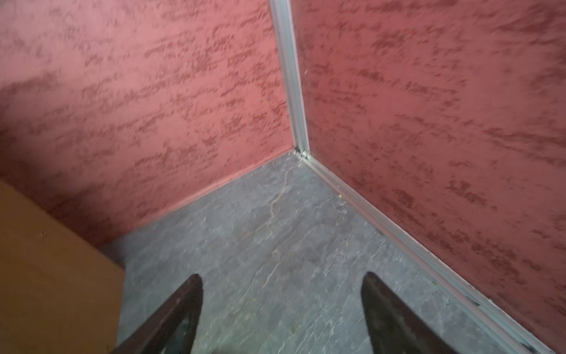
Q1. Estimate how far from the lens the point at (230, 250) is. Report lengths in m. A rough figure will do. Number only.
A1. 0.40

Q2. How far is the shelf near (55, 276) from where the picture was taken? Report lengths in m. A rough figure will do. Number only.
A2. 0.27

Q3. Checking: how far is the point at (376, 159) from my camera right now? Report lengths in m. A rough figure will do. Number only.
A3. 0.39

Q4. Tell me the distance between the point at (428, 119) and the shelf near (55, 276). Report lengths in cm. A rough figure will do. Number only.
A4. 55

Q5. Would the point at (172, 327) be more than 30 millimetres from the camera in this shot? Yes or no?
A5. Yes.

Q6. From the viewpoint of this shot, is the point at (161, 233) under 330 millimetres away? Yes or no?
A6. No.

